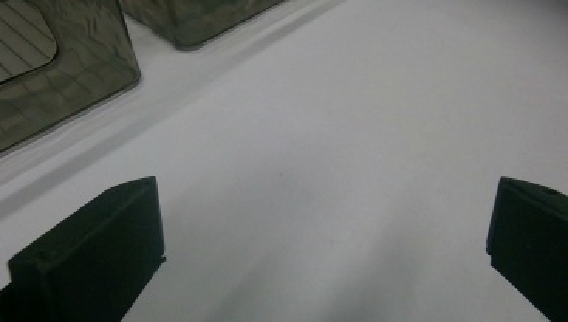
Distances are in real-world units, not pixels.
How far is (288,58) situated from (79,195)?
0.463 ft

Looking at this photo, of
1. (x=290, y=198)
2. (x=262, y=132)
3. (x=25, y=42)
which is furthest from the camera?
(x=25, y=42)

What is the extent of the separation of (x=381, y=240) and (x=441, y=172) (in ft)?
0.176

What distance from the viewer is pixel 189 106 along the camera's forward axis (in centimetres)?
18.5

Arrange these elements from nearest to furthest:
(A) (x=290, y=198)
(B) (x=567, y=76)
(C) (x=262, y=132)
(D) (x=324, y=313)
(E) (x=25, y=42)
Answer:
1. (D) (x=324, y=313)
2. (A) (x=290, y=198)
3. (C) (x=262, y=132)
4. (E) (x=25, y=42)
5. (B) (x=567, y=76)

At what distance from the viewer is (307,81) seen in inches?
8.05

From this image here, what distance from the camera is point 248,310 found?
0.123 meters

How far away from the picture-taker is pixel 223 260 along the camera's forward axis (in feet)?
0.439

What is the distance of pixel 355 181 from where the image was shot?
162 mm

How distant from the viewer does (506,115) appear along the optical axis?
0.651 ft

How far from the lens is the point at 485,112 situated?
19.9cm

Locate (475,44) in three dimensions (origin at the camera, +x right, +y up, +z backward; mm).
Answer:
(142, 87, -244)

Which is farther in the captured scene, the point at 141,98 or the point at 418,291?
the point at 141,98

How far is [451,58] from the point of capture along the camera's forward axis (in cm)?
23.1

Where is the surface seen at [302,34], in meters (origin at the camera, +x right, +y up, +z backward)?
(0.013, 0.088, -0.234)

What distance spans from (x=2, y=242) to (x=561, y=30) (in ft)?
1.273

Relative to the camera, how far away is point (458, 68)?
0.735 ft

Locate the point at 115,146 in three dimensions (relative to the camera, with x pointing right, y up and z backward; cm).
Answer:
(-8.2, 0.7, -16.5)

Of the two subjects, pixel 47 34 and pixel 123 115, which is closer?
pixel 47 34

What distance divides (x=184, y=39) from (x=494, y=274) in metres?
0.204

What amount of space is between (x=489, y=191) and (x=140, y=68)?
0.667ft

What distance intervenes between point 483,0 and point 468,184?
213 millimetres
